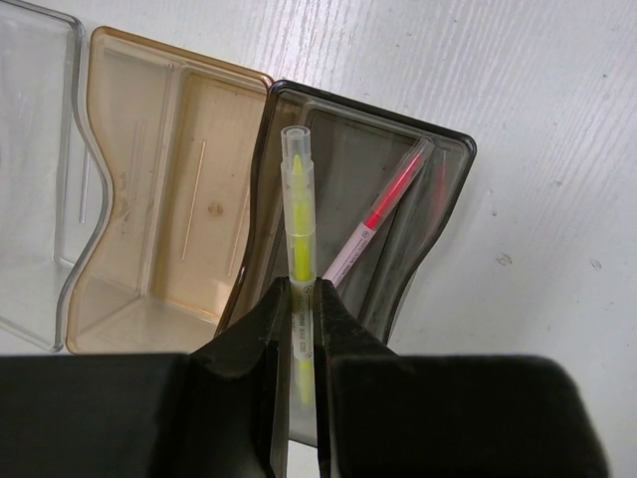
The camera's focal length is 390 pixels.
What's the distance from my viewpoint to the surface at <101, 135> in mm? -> 175mm.
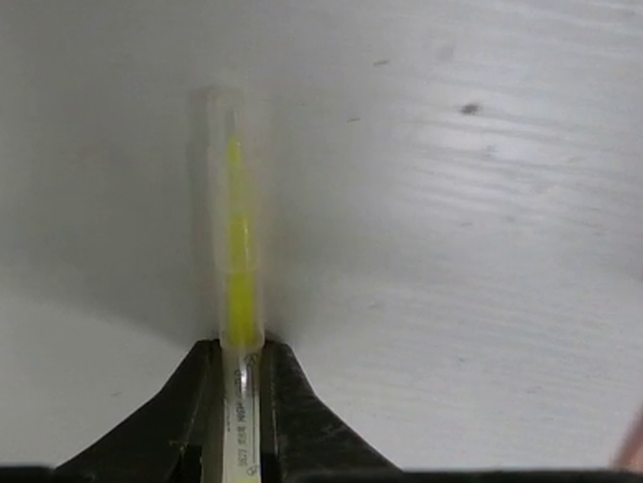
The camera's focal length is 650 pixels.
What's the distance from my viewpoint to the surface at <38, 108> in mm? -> 117mm.
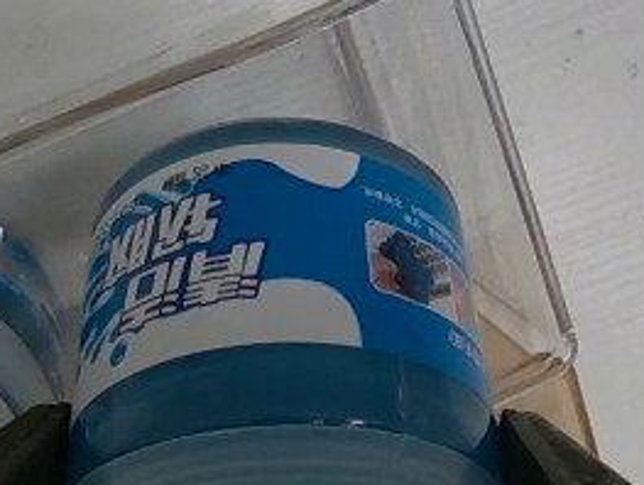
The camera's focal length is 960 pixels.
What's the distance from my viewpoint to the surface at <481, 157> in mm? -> 241mm.
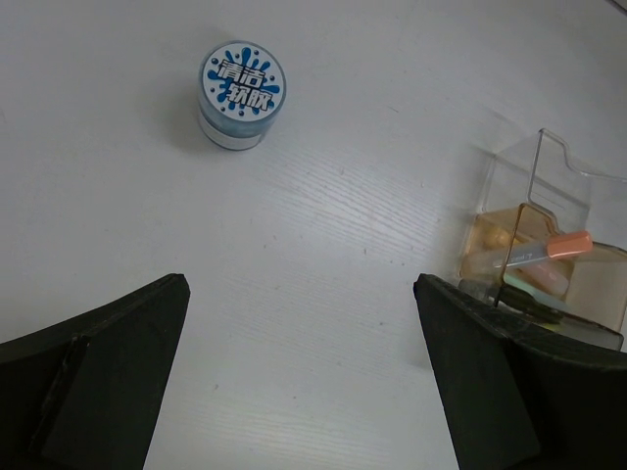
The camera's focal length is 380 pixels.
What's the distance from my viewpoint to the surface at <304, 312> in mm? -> 355mm.
